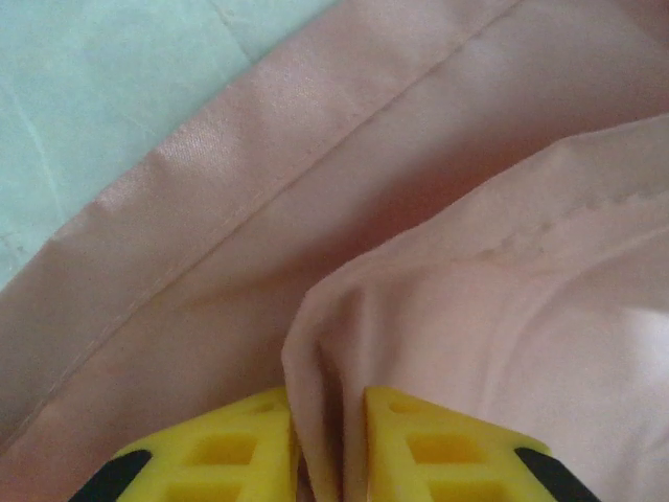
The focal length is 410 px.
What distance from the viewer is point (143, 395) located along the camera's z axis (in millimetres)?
86

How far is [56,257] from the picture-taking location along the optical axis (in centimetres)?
7.3

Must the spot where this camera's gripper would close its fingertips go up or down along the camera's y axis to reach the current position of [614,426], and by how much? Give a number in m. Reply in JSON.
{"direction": "down", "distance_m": 0.023}

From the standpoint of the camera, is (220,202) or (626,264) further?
(626,264)

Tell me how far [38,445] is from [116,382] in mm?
20

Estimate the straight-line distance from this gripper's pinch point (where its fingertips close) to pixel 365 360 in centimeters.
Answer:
1.5

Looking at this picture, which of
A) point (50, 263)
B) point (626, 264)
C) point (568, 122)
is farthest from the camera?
point (626, 264)

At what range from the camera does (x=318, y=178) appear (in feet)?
0.273

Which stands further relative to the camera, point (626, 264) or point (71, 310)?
point (626, 264)

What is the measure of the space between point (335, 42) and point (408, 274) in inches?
2.14

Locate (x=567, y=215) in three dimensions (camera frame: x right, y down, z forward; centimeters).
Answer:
(6.3, -1.0, 10.7)

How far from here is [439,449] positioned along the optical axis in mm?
71

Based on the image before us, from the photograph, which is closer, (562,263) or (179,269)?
(179,269)

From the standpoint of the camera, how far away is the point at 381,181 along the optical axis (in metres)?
0.088

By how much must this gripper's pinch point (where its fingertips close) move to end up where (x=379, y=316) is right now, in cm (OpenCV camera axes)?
(1.2, -1.9, 0.9)

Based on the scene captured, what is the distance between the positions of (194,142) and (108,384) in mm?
52

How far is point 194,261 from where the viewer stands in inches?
3.14

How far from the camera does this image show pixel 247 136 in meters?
0.076

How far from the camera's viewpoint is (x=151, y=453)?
0.062m

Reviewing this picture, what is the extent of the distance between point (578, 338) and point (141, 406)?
12.5cm

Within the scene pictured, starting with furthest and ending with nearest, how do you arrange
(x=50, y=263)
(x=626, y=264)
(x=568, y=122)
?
(x=626, y=264) > (x=568, y=122) > (x=50, y=263)

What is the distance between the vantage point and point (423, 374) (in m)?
0.110

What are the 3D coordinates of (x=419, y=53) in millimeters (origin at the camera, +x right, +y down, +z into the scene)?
(18, -40, 81)

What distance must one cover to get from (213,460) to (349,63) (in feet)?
0.250

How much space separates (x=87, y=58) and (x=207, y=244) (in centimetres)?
3.6

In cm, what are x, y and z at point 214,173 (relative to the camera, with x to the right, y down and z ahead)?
(-2.1, -1.5, 7.6)

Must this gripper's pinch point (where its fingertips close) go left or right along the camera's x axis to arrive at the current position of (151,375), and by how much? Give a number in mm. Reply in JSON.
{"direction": "left", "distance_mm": 38}
